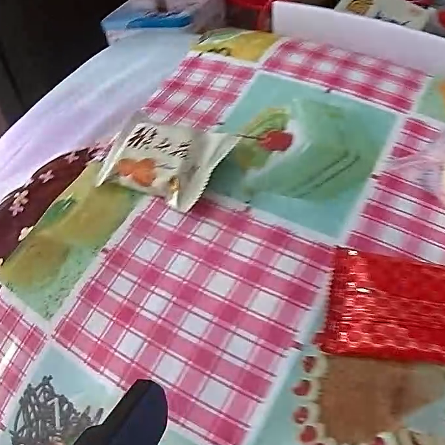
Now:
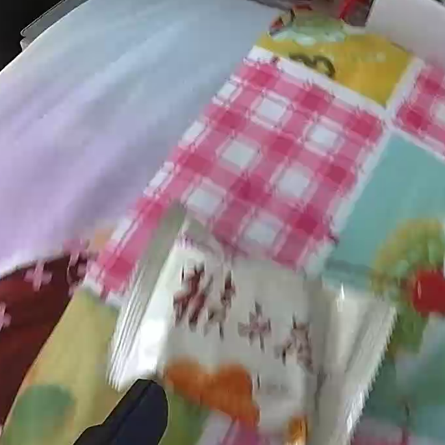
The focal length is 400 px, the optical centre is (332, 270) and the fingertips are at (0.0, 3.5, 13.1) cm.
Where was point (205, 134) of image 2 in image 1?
[162, 93]
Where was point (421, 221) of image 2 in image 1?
[272, 109]
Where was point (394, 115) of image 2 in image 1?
[261, 65]
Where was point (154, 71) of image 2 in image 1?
[138, 72]
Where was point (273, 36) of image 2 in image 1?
[199, 43]
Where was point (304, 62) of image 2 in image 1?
[215, 52]
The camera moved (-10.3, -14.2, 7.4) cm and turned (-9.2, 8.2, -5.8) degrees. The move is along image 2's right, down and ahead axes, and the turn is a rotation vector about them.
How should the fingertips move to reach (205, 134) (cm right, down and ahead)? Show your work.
In image 1: (162, 93)
Lens distortion: too large to triangulate
Depth ≈ 15.7 cm
Right of the camera ≈ -5.4 cm
Down from the camera ≈ -5.7 cm
Offset = (right, down, depth) - fingertips = (-5.4, -5.7, 15.7) - (0.0, 3.5, 13.1) = (-5.4, -9.2, 2.6) cm
Between the fingers? no
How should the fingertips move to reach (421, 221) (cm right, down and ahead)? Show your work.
In image 1: (272, 109)
Lens distortion: too large to triangulate
Depth ≈ 16.5 cm
Right of the camera = (x - centre x) × depth / focal length = (421 - 332) × 16.5 / 400 = 3.7 cm
Down from the camera = (y - centre y) × depth / focal length = (221 - 270) × 16.5 / 400 = -2.0 cm
Offset = (right, down, depth) - fingertips = (3.7, -2.0, 16.5) - (0.0, 3.5, 13.1) = (3.7, -5.5, 3.4) cm
Between the fingers? no
